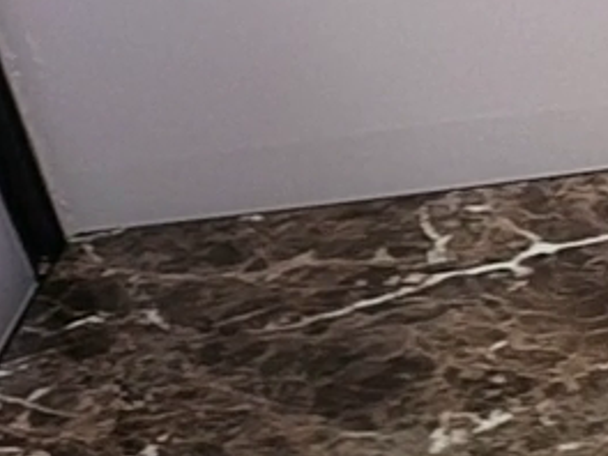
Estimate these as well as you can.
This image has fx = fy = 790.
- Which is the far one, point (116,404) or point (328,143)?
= point (328,143)
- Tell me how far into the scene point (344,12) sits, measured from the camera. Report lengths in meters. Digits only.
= 0.539
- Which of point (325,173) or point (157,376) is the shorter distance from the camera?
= point (157,376)
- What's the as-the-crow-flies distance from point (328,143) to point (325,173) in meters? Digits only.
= 0.025
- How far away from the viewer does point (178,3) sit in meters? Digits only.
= 0.545
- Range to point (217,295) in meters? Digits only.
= 0.520
